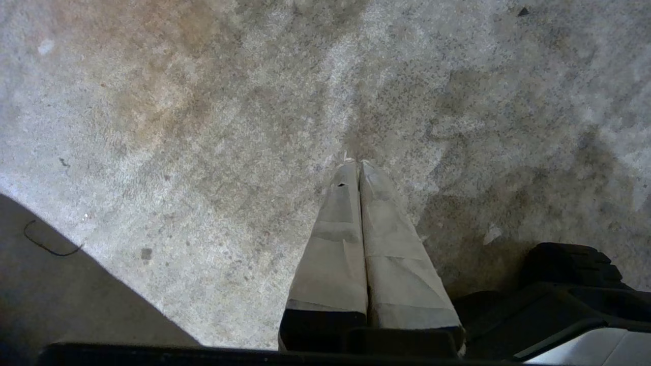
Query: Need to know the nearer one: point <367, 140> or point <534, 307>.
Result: point <534, 307>
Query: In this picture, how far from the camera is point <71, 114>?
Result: approximately 0.499 m
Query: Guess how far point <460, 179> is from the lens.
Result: approximately 0.502 m
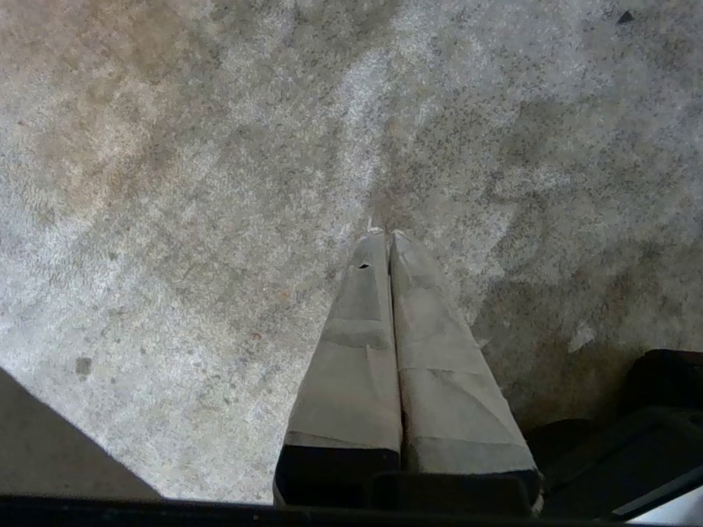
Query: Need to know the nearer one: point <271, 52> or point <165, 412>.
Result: point <271, 52>
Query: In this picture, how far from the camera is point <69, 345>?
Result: approximately 0.527 m
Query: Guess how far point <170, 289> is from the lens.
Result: approximately 0.514 m
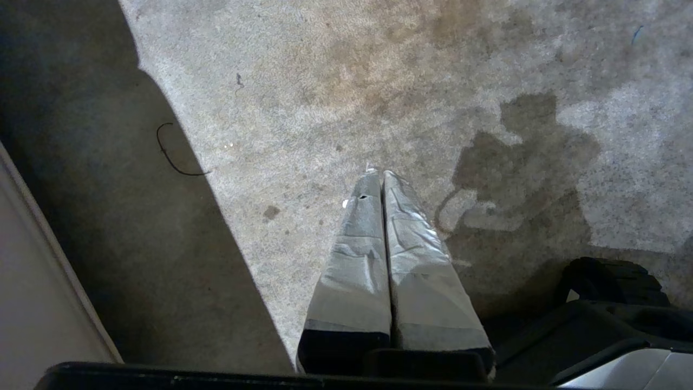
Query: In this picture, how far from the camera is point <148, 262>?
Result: approximately 0.535 m
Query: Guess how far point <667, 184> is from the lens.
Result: approximately 0.482 m
